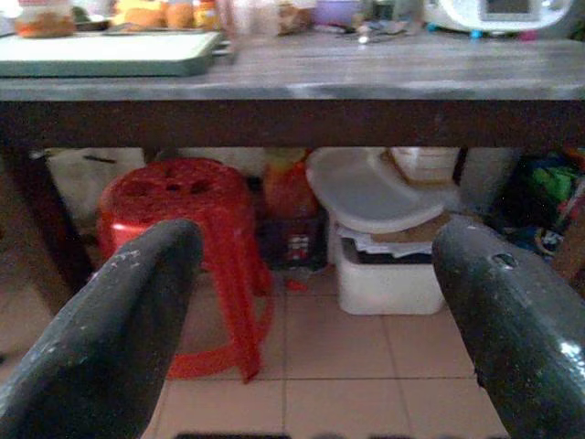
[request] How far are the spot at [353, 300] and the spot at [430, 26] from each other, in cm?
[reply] Approx. 69.0 cm.
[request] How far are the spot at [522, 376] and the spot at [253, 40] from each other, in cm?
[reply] Approx. 74.8 cm.
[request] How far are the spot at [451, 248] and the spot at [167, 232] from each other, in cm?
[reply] Approx. 6.7 cm.
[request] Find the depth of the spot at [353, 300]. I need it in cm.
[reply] Approx. 97.6 cm.
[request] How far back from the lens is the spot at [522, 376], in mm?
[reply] Approx. 64 mm.
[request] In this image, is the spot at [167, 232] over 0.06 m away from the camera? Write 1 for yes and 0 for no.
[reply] 1
